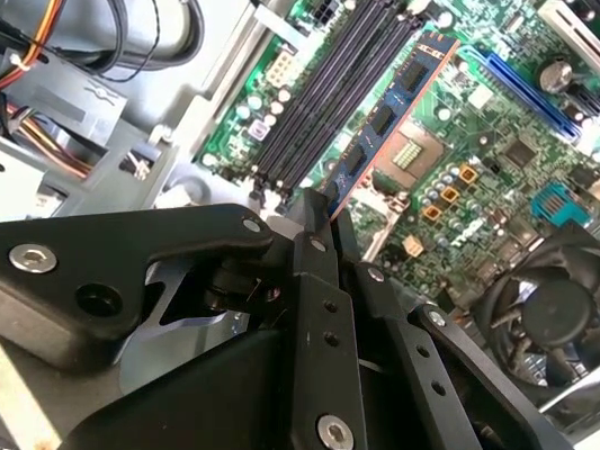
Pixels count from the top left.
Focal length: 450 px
<question>please estimate depth for the spot at pixel (73, 129)
Use a full sentence.</question>
<answer>Relative to the camera, the spot at pixel (73, 129) sits at a depth of 24.8 centimetres.</answer>
<question>please estimate depth for the spot at pixel (460, 54)
Use a full sentence.</question>
<answer>Relative to the camera, the spot at pixel (460, 54) sits at a depth of 27.9 centimetres.</answer>
<question>please estimate depth for the ram near (387, 114)
Use a full sentence.</question>
<answer>Relative to the camera, the ram near (387, 114) sits at a depth of 14.3 centimetres.</answer>
<question>please estimate depth for the spot at pixel (207, 15)
Use a full sentence.</question>
<answer>Relative to the camera, the spot at pixel (207, 15) sits at a depth of 27.4 centimetres.</answer>
